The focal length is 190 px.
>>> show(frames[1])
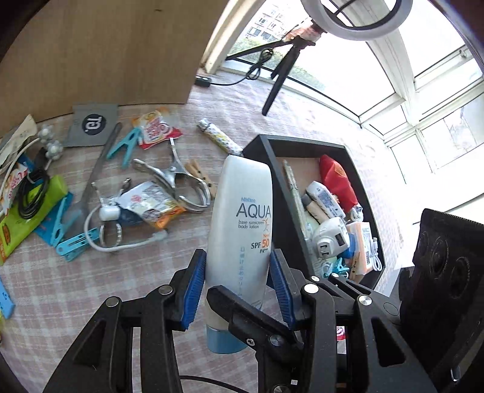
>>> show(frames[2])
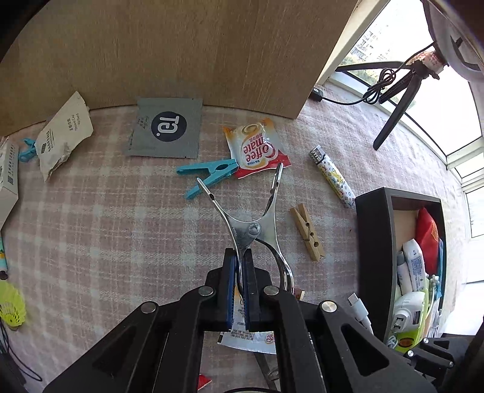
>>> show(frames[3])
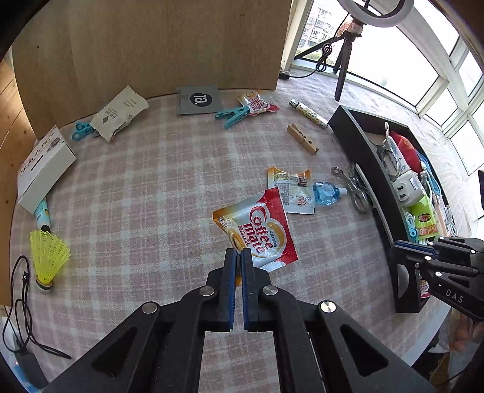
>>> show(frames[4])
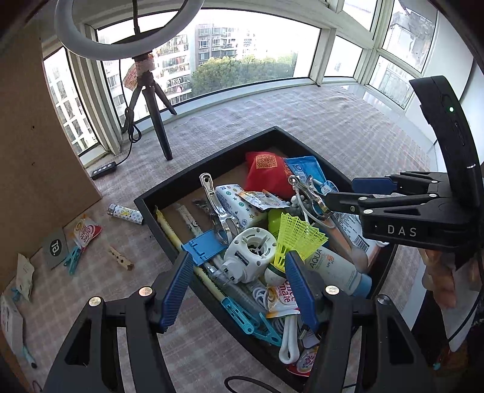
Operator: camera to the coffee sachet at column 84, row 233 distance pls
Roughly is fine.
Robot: Roughly 25 centimeters.
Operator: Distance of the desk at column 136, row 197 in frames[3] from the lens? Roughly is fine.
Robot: Roughly 19 centimeters.
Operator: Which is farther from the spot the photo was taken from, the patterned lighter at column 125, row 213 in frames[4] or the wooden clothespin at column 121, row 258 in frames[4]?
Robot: The patterned lighter.
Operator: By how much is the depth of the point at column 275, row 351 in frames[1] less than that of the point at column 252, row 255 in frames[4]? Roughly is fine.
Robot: 14 centimeters.
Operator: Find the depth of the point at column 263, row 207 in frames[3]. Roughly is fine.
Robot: Roughly 14 centimeters.
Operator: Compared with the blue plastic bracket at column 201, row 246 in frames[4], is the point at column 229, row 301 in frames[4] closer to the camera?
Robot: Yes.
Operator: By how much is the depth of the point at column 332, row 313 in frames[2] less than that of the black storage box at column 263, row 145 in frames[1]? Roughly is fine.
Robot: 21 centimeters.
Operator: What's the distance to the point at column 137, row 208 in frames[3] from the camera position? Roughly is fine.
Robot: Roughly 19 centimeters.
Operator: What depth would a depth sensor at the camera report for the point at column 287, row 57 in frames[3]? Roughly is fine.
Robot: Roughly 33 centimeters.
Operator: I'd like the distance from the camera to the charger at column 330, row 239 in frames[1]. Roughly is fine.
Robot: Roughly 27 centimeters.
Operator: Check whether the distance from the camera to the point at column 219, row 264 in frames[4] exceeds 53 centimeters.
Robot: No.
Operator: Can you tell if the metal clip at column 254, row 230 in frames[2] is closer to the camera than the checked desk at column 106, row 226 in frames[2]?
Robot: Yes.
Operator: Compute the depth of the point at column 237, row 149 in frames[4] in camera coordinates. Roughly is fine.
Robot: Roughly 33 centimeters.
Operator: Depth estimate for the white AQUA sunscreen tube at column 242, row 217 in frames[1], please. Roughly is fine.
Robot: Roughly 11 centimeters.
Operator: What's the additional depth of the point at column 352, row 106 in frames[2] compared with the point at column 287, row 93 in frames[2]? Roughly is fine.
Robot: Roughly 9 centimeters.
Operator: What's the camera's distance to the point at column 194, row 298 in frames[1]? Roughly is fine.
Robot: Roughly 8 centimeters.
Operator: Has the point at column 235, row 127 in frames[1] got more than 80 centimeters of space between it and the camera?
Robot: No.
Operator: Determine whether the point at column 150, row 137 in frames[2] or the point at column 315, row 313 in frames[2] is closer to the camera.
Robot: The point at column 315, row 313 in frames[2].
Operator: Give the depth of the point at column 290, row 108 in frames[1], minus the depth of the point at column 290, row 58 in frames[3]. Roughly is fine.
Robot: 14 centimeters.
